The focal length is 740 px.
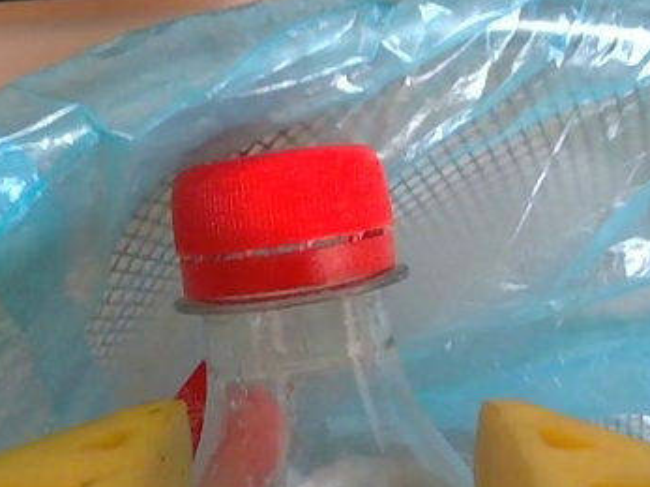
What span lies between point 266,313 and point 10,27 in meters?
0.269

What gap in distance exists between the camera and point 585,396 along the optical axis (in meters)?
0.168

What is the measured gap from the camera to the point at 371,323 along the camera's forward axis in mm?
99

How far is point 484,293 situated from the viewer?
15.1 cm

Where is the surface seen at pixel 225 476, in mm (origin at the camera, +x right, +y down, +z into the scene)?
(-13, 31, 101)

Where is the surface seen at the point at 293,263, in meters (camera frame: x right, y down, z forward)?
(-0.004, 0.002, 0.092)

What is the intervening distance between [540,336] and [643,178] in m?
0.041

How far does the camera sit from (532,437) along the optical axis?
8.2 cm

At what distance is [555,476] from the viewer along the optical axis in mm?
74

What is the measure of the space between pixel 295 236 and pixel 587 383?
102 millimetres

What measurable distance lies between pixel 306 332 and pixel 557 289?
7.5 cm

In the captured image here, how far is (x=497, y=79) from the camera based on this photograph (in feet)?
0.391

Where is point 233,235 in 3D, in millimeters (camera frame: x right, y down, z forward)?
(-11, -1, 92)

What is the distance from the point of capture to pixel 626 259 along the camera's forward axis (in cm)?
14.9

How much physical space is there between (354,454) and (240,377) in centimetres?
1.8

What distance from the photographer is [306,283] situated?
9.2 cm

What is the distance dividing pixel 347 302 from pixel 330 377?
0.010m

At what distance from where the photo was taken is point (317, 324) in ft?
0.316
